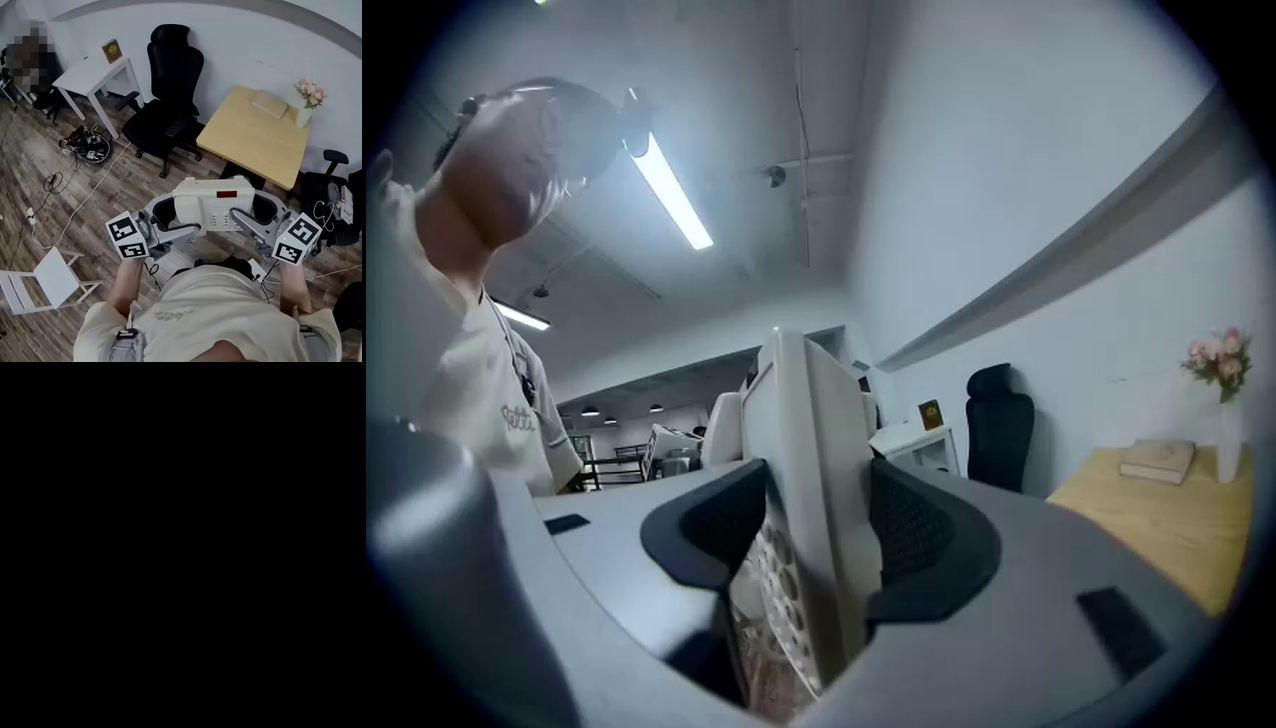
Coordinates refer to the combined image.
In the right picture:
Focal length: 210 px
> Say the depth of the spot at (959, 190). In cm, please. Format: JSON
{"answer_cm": 71.0}
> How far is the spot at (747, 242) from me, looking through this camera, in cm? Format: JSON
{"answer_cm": 263.6}
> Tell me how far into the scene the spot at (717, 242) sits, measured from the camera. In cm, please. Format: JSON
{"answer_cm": 255.8}
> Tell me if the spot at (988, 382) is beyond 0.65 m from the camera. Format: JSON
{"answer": true}
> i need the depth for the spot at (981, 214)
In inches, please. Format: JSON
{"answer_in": 26.1}
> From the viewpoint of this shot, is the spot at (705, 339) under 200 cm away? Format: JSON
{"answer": false}
